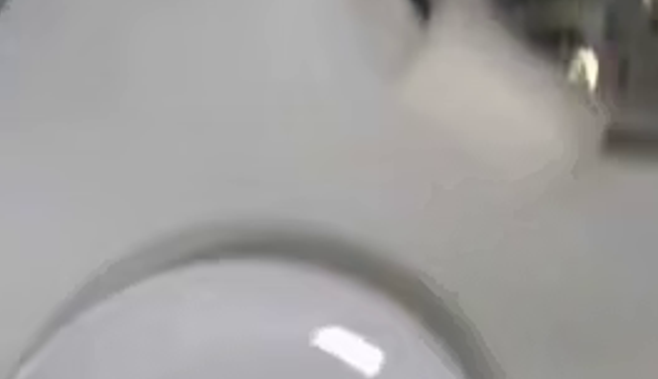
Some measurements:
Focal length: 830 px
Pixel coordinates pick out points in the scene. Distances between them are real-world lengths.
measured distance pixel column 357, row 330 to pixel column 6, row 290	20.4cm
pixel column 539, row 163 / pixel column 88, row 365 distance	28.7cm
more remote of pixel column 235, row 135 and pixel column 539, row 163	pixel column 235, row 135
